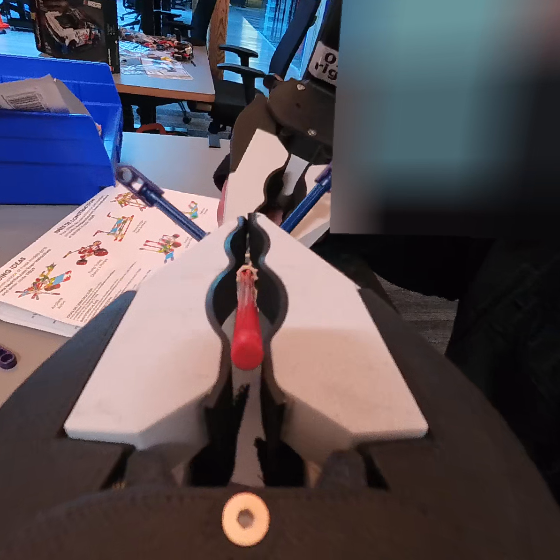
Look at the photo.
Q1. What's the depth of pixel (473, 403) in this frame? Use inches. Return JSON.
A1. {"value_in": 2.9}

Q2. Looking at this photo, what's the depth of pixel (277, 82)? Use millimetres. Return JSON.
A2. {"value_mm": 247}

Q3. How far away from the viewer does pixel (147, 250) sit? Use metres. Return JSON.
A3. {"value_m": 0.325}

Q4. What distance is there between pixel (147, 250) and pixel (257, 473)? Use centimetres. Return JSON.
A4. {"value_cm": 20.0}

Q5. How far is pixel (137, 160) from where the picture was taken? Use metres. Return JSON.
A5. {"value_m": 0.494}

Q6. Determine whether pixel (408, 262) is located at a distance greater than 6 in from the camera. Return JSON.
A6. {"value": true}

